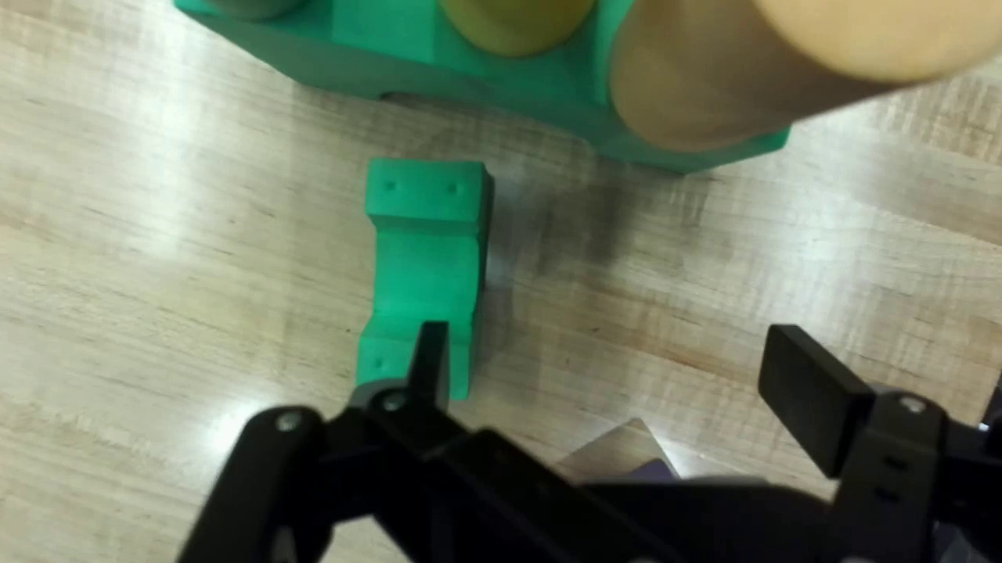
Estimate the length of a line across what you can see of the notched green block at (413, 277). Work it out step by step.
Actual span ~ 3.8 cm
Edges: (373, 274), (482, 282)
Apparent span = sqrt((482 - 373)**2 + (282 - 274)**2) = 109 px
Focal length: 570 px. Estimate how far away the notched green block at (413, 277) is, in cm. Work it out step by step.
Distance from the camera = focal length * actual span / apparent span = 570 * 3.8 / 109 = 19.9 cm
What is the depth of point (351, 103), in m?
0.216
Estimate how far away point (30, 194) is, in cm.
22.4
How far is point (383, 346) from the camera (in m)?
0.187
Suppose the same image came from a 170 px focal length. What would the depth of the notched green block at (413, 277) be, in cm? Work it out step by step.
Distance from the camera = focal length * actual span / apparent span = 170 * 3.8 / 109 = 5.9 cm
